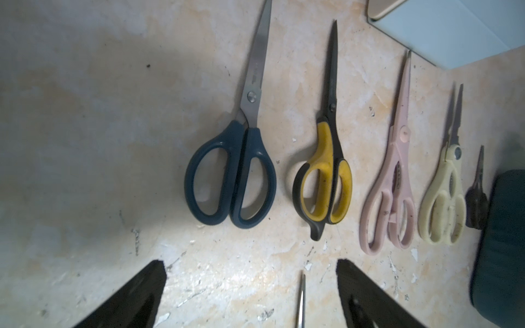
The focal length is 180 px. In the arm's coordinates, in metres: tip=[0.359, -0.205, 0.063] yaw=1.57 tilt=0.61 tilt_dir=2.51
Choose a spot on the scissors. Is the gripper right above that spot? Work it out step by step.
Scissors: at (239, 140)
Going straight down, the gripper lands at: (232, 236)
Offset right in the image ≈ 0.002 m
Offset up in the image ≈ 0.067 m
Image right, in the arm's axes = (cos(yaw), sin(yaw)) = (cos(1.57), sin(1.57)) = (0.001, 1.000)
Image up, in the arm's axes = (-sin(yaw), cos(yaw)) = (-1.000, 0.001)
Move = offset right × image right + offset up × image up = 0.002 × (0.001, 1.000) + 0.067 × (-1.000, 0.001) = (-0.067, 0.002) m
New position = tip + move = (0.359, -0.205) + (-0.067, 0.002) = (0.292, -0.203) m
Distance to move = √((-0.067)² + 0.002²) = 0.067 m
Lined up (within 0.02 m)? 0.067 ≥ 0.02, so no
